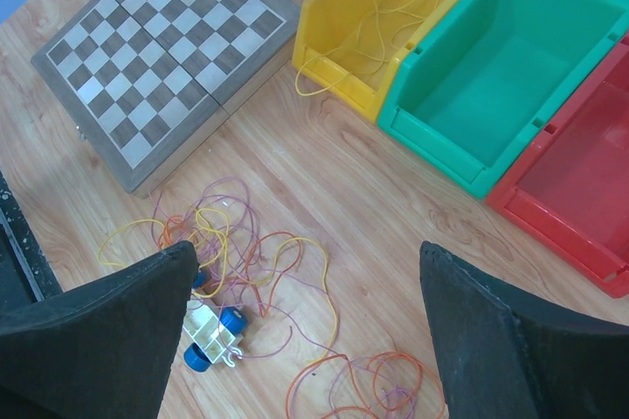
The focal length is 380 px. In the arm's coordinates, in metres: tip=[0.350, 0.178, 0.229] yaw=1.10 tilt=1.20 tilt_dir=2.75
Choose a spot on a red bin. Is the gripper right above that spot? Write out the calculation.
Red bin: pixel (593, 189)
Spot straight below the gripper: (360, 295)
Error right in the image ≈ 0.209 m
Error up in the image ≈ 0.085 m
Image right, in the arm's axes = (cos(yaw), sin(yaw)) = (cos(1.10), sin(1.10)) = (0.454, 0.891)
Image up, in the arm's axes = (-sin(yaw), cos(yaw)) = (-0.891, 0.454)
Move = error right * image right + error up * image up = 0.209 * (0.454, 0.891) + 0.085 * (-0.891, 0.454) = (0.019, 0.225) m
New position = tip + move = (0.350, 0.178) + (0.019, 0.225) = (0.369, 0.403) m
Length of the move = sqrt(0.019^2 + 0.225^2) = 0.226 m
Lined up (within 0.02 m)? 0.226 >= 0.02, so no
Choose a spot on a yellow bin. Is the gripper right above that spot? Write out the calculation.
Yellow bin: pixel (359, 35)
Spot straight below the gripper: (360, 295)
Error right in the image ≈ 0.012 m
Error up in the image ≈ 0.285 m
Image right, in the arm's axes = (cos(yaw), sin(yaw)) = (cos(1.10), sin(1.10)) = (0.454, 0.891)
Image up, in the arm's axes = (-sin(yaw), cos(yaw)) = (-0.891, 0.454)
Move = error right * image right + error up * image up = 0.012 * (0.454, 0.891) + 0.285 * (-0.891, 0.454) = (-0.248, 0.140) m
New position = tip + move = (0.350, 0.178) + (-0.248, 0.140) = (0.102, 0.318) m
Length of the move = sqrt((-0.248)^2 + 0.140^2) = 0.285 m
Lined up (within 0.02 m)? 0.285 >= 0.02, so no
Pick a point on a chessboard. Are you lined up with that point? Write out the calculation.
Chessboard: pixel (148, 63)
Spot straight below the gripper: (360, 295)
Error right in the image ≈ -0.247 m
Error up in the image ≈ 0.283 m
Image right, in the arm's axes = (cos(yaw), sin(yaw)) = (cos(1.10), sin(1.10)) = (0.454, 0.891)
Image up, in the arm's axes = (-sin(yaw), cos(yaw)) = (-0.891, 0.454)
Move = error right * image right + error up * image up = -0.247 * (0.454, 0.891) + 0.283 * (-0.891, 0.454) = (-0.364, -0.092) m
New position = tip + move = (0.350, 0.178) + (-0.364, -0.092) = (-0.014, 0.086) m
Length of the move = sqrt((-0.364)^2 + (-0.092)^2) = 0.375 m
Lined up (within 0.02 m)? 0.375 >= 0.02, so no
